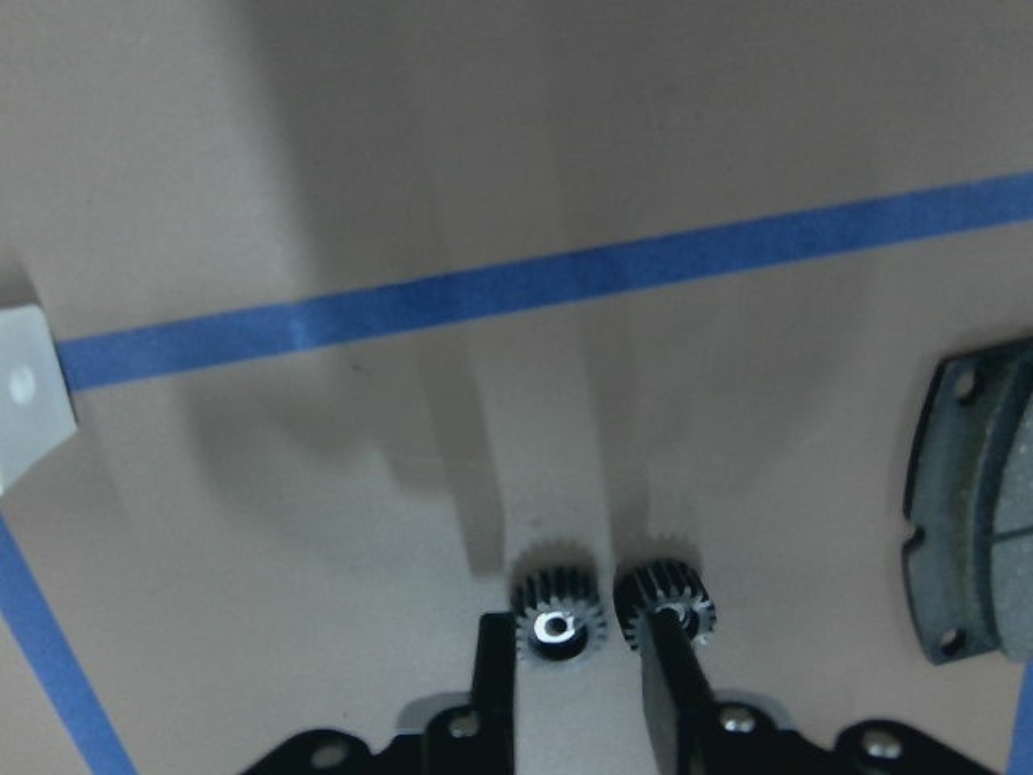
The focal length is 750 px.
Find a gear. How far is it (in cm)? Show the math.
Pixel: (662, 585)
Endpoints: (615, 608), (707, 597)
Size in pixels = √((707 - 615)² + (608 - 597)²) = 93 px
Actual size ≈ 2.2 cm
Distance from the camera = focal length · actual size / size in pixels = 750 · 2.2 / 93 = 17.7 cm
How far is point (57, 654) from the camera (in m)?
0.163
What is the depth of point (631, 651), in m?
0.186
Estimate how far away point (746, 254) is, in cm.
14.7
